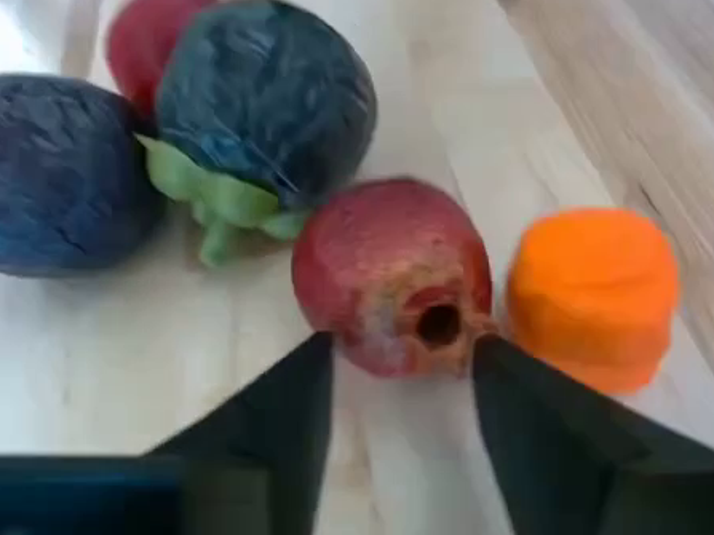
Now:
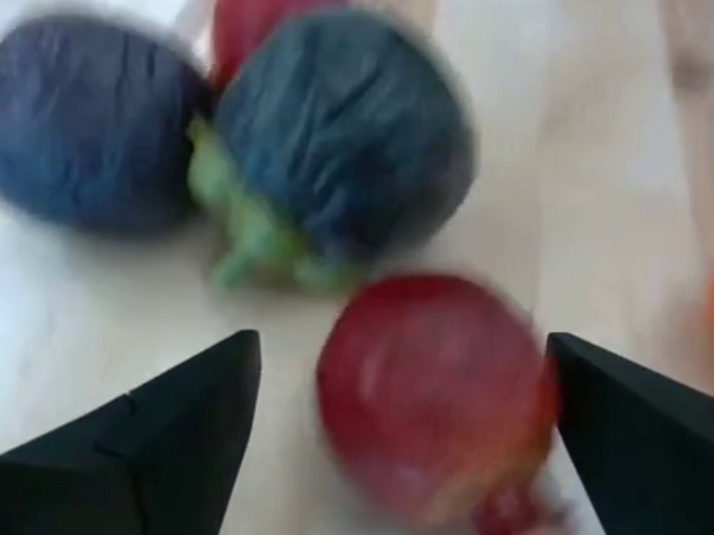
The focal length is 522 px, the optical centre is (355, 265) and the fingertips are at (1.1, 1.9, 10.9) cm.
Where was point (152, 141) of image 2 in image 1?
[110, 160]
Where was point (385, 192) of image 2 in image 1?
[317, 135]
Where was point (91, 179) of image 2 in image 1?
[72, 208]
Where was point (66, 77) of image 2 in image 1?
[17, 129]
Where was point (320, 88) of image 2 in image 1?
[241, 66]
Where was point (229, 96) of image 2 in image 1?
[162, 101]
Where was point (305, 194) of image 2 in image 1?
[259, 153]
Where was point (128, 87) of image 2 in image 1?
[71, 120]
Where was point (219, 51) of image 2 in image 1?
[128, 75]
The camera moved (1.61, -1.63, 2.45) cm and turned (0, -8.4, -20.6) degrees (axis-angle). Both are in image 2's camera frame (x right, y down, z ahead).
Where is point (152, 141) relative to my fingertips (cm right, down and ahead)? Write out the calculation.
Match in image 1: (110, 160)
Lens distortion: small
Corrected for the turn = (110, 160) rotated by (0, 8.4, 20.6) degrees = (245, 103)
Parallax in x = 245 - 152 = 93 px
Pixels from centre = 245 - 355 = -110 px
Depth = (focal length * move right - pixels from centre * move ahead) / parallax = (522 * 1.61 - (-110) * 2.45) / 93 = (840.42 - (-269.5)) / 93 = 1109.92 / 93 = 11.9 cm
Right of the camera = (x - centre x) * depth / focal length = (152 - 355) * 11.9 / 522 = -4.6 cm
Down from the camera = (y - centre y) * depth / focal length = (141 - 265) * 11.9 / 522 = -2.8 cm
Offset = (right, down, depth) - fingertips = (-4.6, -2.8, 11.9) - (1.1, 1.9, 10.9) = (-5.7, -4.7, 1.0) cm
Would closing now pinch that exact spot? no
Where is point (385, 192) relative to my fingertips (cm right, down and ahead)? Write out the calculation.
Match in image 1: (317, 135)
Lens distortion: small
Corrected for the turn = (317, 135) rotated by (0, 8.4, 20.6) degrees = (441, 143)
Parallax in x = 441 - 385 = 56 px
Pixels from centre = 441 - 355 = 86 px
Depth = (focal length * move right - pixels from centre * move ahead) / parallax = (522 * 1.61 - 86 * 2.45) / 56 = (840.42 - 210.7) / 56 = 629.72 / 56 = 11.2 cm
Right of the camera = (x - centre x) * depth / focal length = (385 - 355) * 11.2 / 522 = 0.6 cm
Down from the camera = (y - centre y) * depth / focal length = (192 - 265) * 11.2 / 522 = -1.6 cm
Offset = (right, down, depth) - fingertips = (0.6, -1.6, 11.2) - (1.1, 1.9, 10.9) = (-0.5, -3.5, 0.3) cm
Would closing now pinch that exact spot? no
